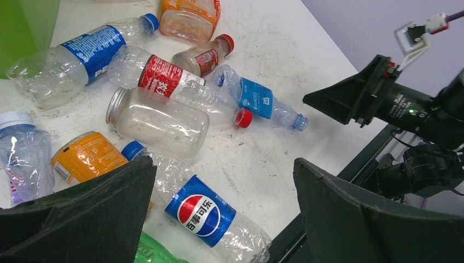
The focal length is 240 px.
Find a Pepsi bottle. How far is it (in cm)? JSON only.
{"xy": [239, 240], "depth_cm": 29.6}
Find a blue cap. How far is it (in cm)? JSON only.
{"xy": [149, 16], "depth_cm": 40.5}
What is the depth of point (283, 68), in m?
0.56
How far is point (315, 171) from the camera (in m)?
0.11
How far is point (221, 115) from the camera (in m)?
0.38
